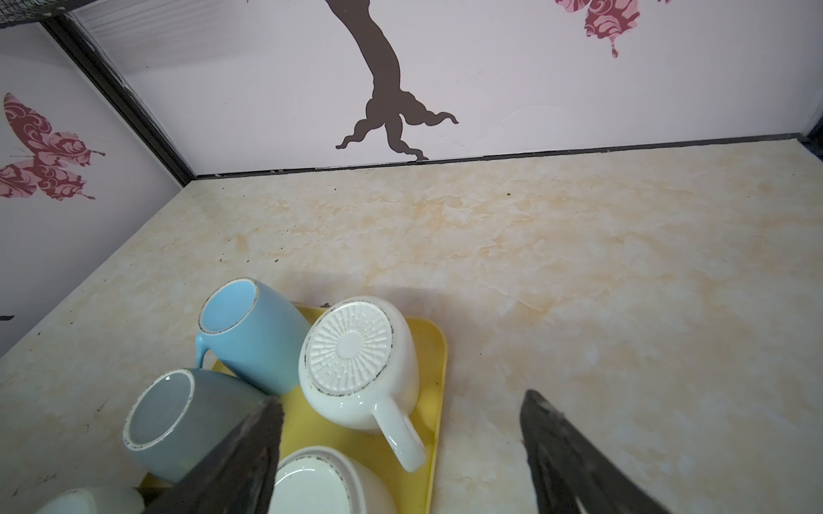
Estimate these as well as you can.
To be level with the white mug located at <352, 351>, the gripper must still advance 10.3 centimeters.
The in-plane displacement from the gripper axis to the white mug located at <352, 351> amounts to 3.5 centimeters left and 8.2 centimeters down.
